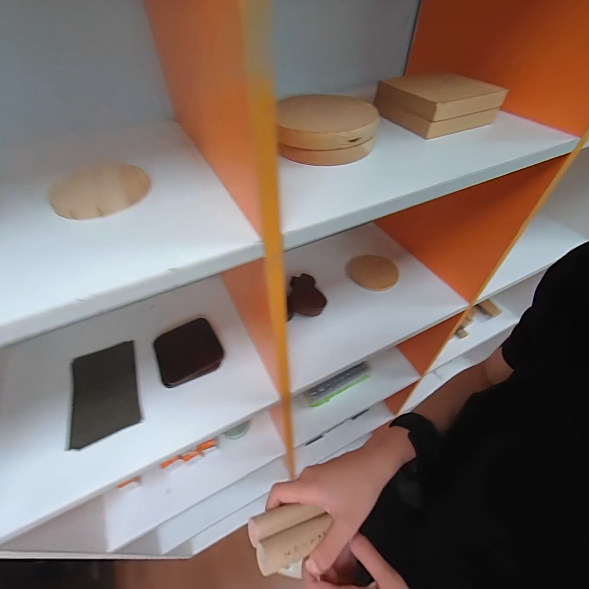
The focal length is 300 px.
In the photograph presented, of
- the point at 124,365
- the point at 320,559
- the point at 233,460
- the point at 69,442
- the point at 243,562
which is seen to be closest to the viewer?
the point at 320,559

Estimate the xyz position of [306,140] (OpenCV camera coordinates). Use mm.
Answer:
(12, -149, 291)

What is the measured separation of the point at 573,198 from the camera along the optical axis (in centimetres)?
66.5

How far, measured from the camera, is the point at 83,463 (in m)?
0.396

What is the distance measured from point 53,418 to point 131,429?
0.105m

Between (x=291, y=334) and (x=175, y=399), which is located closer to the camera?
(x=175, y=399)

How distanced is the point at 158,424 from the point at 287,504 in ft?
0.751

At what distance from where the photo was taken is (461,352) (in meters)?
0.884

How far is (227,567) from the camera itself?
1.042 metres

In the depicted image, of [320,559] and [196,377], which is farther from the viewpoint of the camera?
[196,377]

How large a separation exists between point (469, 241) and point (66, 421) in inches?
26.32

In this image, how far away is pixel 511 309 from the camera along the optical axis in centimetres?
89.5

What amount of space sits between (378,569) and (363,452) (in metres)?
0.092

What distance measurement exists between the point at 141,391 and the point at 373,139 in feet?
1.534

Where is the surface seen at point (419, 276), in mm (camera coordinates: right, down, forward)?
(264, -39, 634)

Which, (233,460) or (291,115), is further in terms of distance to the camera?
(233,460)

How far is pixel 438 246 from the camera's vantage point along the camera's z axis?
1.739 feet

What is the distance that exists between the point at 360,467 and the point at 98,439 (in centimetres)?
35.7

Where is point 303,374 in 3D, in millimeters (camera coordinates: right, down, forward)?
(16, 145, 542)

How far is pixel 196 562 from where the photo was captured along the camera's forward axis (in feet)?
3.355

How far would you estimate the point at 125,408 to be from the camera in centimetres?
44.6

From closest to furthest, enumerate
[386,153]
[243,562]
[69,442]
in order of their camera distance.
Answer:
[386,153], [69,442], [243,562]

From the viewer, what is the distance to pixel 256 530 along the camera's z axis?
28.2 cm
